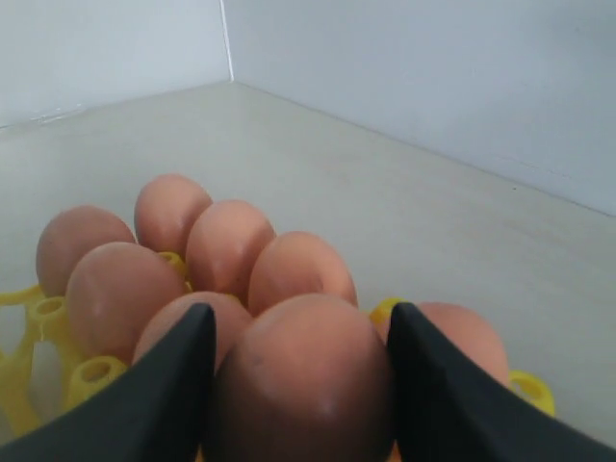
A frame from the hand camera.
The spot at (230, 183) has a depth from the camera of 41 cm.
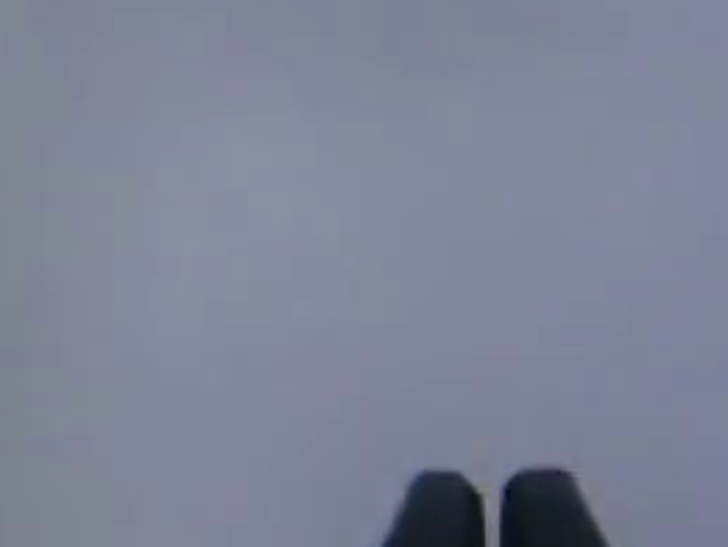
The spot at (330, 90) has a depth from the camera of 47 cm.
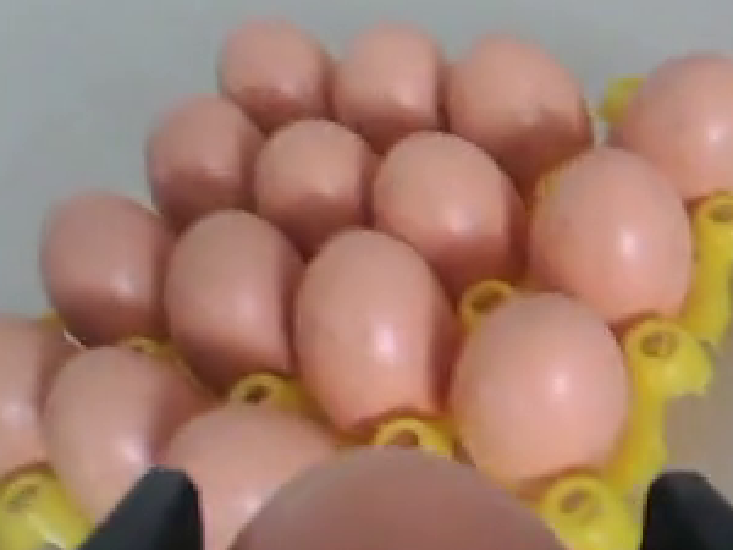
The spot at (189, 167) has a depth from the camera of 39 cm.
